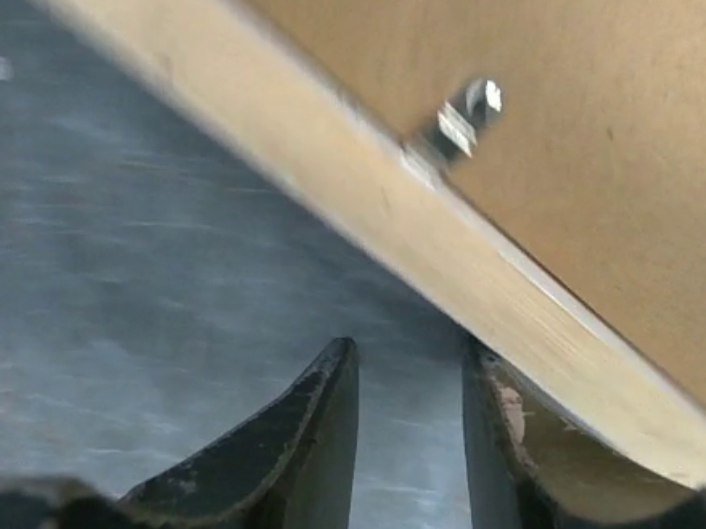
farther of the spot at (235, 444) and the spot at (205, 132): The spot at (205, 132)
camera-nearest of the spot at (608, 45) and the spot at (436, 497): The spot at (608, 45)
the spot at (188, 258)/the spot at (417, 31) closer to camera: The spot at (417, 31)
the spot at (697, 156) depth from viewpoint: 0.121 m
